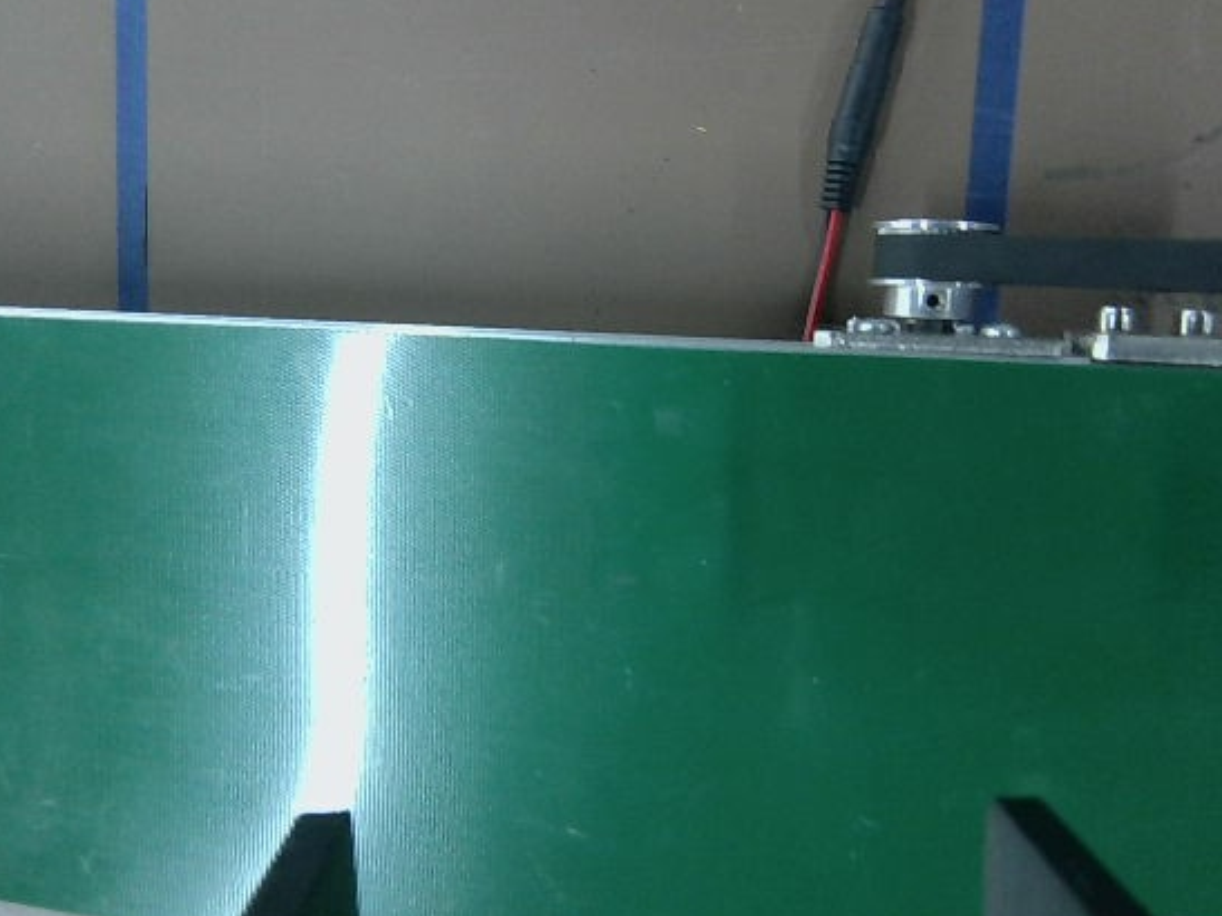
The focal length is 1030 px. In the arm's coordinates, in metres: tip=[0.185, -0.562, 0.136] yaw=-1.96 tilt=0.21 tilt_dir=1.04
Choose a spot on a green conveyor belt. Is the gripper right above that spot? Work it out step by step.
Green conveyor belt: pixel (718, 624)
Going straight down, the gripper lands at: (706, 693)
Gap right in the picture ≈ 0.003 m
Gap up in the picture ≈ 0.015 m
Picture right, in the arm's axes = (cos(yaw), sin(yaw)) = (cos(-1.96), sin(-1.96)) = (-0.379, -0.925)
Picture up, in the arm's axes = (-sin(yaw), cos(yaw)) = (0.925, -0.379)
Move = gap right · picture right + gap up · picture up = 0.003 · (-0.379, -0.925) + 0.015 · (0.925, -0.379) = (0.013, -0.008) m
Target = tip + move = (0.185, -0.562) + (0.013, -0.008) = (0.198, -0.570) m
Length of the move = √(0.013² + (-0.008)²) = 0.015 m
Lined up (within 0.02 m)? 0.015 < 0.02, so yes
